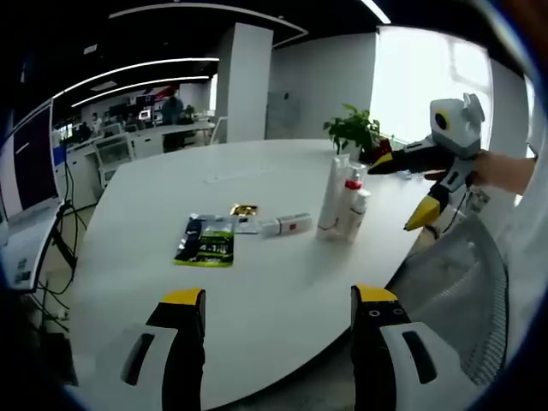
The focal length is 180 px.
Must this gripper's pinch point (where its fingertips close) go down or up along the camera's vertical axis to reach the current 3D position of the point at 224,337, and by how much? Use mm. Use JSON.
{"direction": "down", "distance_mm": 130}

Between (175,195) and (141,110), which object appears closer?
(175,195)

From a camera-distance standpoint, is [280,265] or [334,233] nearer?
[280,265]

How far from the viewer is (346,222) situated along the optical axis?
365 mm

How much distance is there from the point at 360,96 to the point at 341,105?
1.209 ft

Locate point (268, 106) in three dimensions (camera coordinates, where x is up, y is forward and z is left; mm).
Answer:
(2195, 3602, 199)

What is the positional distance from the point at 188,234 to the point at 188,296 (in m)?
0.312

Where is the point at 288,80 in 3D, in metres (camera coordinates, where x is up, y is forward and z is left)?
(2.477, 2.959, -0.229)

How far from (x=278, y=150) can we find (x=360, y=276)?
0.907 metres

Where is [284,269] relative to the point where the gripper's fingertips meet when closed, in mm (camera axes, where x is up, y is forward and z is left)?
(-64, 188, -16)

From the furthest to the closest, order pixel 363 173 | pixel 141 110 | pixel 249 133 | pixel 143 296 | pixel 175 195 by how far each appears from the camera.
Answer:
pixel 141 110 > pixel 249 133 > pixel 363 173 > pixel 175 195 > pixel 143 296

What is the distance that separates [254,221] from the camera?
1.404 ft

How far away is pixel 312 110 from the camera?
9.277 feet

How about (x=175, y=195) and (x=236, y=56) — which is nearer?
(x=175, y=195)

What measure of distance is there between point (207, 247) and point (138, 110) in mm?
5102

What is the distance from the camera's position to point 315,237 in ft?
1.299

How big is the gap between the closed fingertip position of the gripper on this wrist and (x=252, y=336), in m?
0.152

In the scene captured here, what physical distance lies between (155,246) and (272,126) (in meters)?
3.854

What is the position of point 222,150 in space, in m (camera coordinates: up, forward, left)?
(0.327, 1.005, 0.327)

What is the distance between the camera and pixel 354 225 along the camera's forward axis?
1.166 feet

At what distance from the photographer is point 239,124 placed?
2761 millimetres

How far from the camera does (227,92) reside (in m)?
2.383

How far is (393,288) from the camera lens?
10.77 inches

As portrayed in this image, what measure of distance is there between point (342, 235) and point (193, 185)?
0.495 metres

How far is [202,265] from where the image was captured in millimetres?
298

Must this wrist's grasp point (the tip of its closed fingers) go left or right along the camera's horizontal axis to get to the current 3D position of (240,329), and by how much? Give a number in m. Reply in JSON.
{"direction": "left", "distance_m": 0.050}

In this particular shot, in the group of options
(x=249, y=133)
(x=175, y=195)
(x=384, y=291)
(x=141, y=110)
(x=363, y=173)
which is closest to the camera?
(x=384, y=291)
